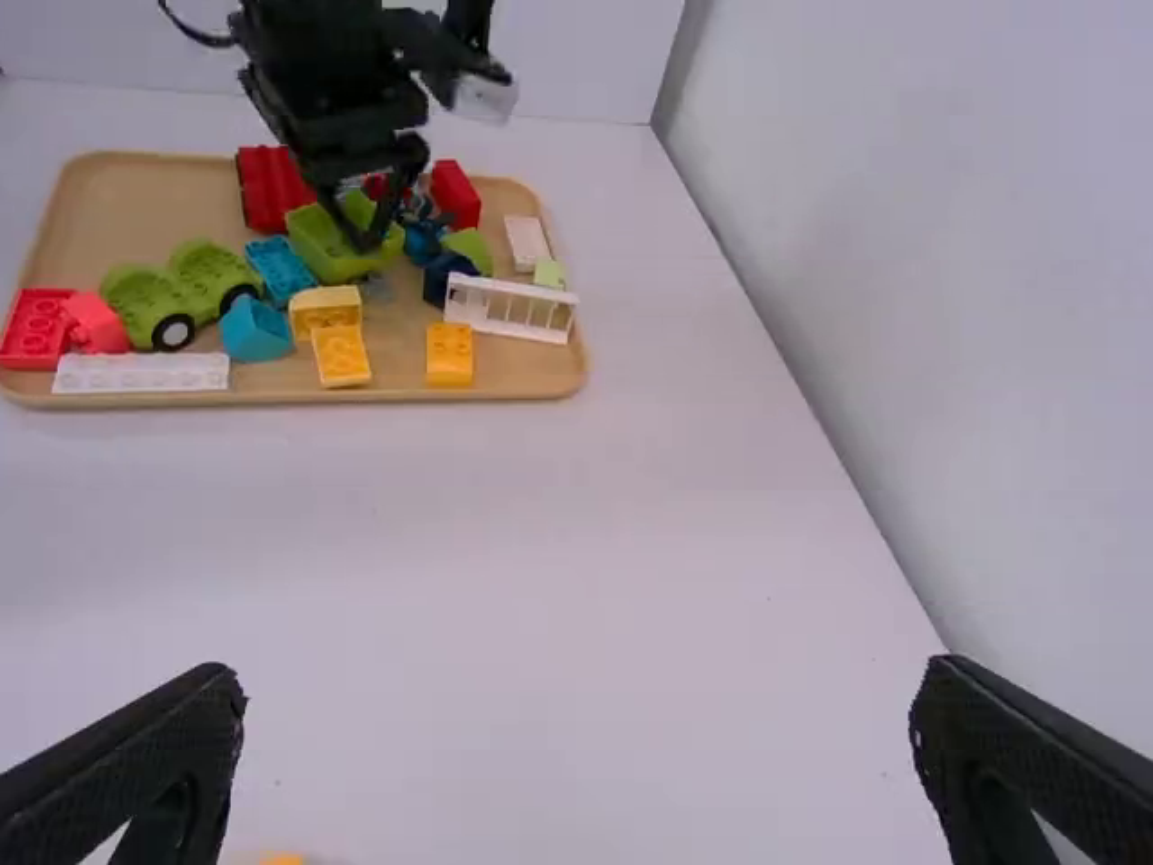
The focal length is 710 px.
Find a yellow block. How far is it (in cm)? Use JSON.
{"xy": [451, 341], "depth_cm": 50.1}
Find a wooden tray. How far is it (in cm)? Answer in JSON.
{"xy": [121, 208], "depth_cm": 53.5}
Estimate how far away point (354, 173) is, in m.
0.35
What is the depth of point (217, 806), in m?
0.09
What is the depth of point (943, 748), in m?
0.09
